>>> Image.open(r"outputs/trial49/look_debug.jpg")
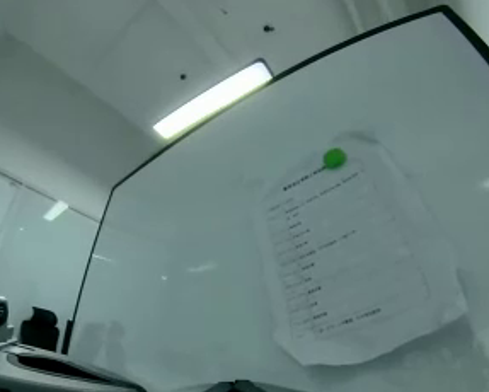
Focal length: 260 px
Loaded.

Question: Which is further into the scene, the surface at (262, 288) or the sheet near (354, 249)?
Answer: surface at (262, 288)

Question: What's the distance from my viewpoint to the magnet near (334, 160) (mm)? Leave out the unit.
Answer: 360

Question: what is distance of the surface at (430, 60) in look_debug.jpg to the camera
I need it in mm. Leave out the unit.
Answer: 349

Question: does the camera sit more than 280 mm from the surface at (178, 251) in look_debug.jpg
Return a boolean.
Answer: true

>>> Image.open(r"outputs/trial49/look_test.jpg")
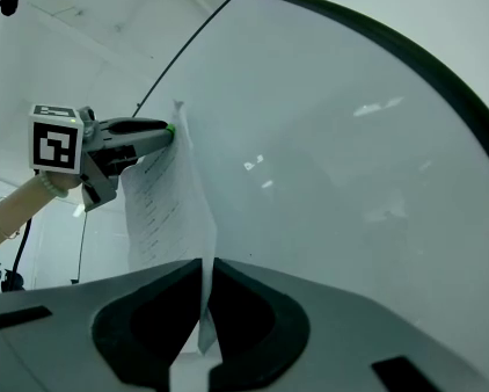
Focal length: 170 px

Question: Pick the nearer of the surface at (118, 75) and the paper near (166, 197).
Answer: paper near (166, 197)

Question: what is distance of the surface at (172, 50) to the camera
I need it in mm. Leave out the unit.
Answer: 1654

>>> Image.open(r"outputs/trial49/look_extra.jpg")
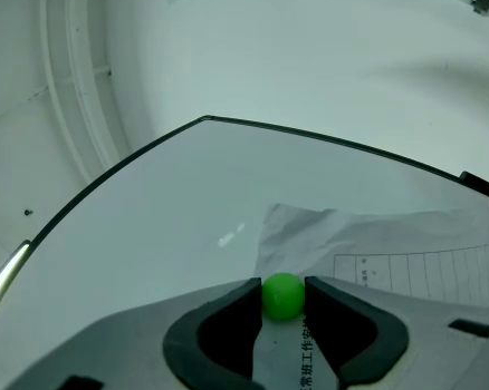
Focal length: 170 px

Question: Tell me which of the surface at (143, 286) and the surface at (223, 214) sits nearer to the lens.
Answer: surface at (143, 286)

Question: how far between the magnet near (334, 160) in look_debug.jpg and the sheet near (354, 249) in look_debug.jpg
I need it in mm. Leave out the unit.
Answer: 137

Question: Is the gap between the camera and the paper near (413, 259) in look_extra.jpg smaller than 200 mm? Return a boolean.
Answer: true

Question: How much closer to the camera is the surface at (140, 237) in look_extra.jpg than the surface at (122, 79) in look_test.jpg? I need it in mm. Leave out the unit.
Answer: 1590

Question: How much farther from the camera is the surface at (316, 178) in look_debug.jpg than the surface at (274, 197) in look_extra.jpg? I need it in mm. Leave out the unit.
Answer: 212

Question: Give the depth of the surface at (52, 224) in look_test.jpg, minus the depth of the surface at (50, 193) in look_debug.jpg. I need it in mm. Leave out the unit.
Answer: -888

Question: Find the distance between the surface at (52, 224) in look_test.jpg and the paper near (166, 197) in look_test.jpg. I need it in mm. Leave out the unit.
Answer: 3176

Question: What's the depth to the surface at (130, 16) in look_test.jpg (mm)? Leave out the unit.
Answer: 1075

